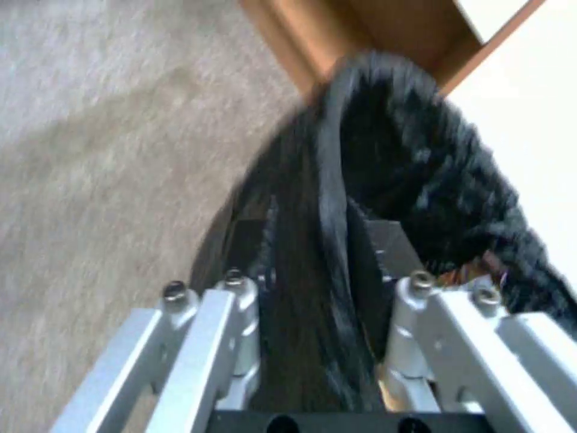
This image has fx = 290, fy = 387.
**Question:** Which object lies further away from the lens, the spot at pixel (201, 110) or the spot at pixel (79, 263)?
**Answer:** It would be the spot at pixel (201, 110).

**Question:** Which object lies further away from the lens, the spot at pixel (237, 169) or the spot at pixel (272, 20)?
**Answer:** It would be the spot at pixel (272, 20).

**Question:** Which object lies further away from the lens, the spot at pixel (261, 104) or the spot at pixel (48, 205)?
**Answer:** It would be the spot at pixel (261, 104).

**Question:** does the spot at pixel (225, 56) exceed 1100 millimetres in distance from the camera
(yes/no)
**Answer:** No.

**Question:** Distance between the spot at pixel (272, 20) and the spot at pixel (79, 263) please
No need to be exact.
**Answer:** Roughly 455 millimetres.

